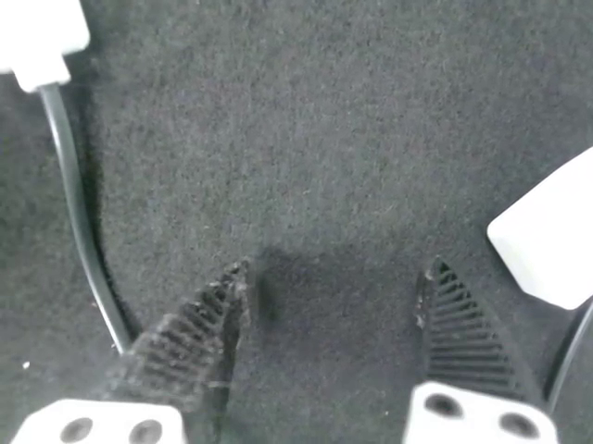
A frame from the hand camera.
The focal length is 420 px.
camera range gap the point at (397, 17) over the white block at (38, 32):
2.1 cm.
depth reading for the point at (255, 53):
12.3 cm.
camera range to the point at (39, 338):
12.6 cm.
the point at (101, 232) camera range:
12.4 cm.
